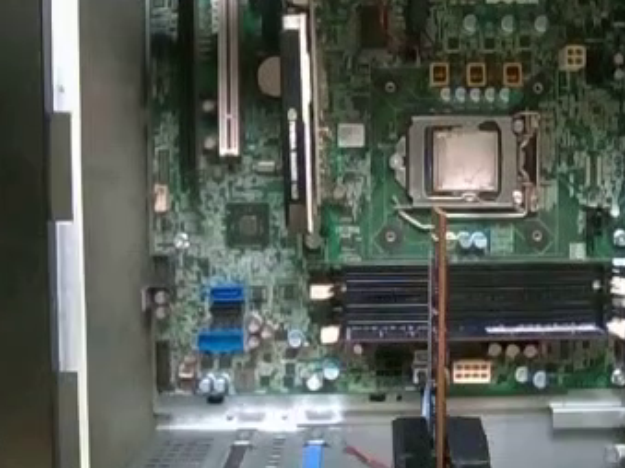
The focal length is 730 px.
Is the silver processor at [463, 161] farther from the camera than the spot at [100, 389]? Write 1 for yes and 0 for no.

1

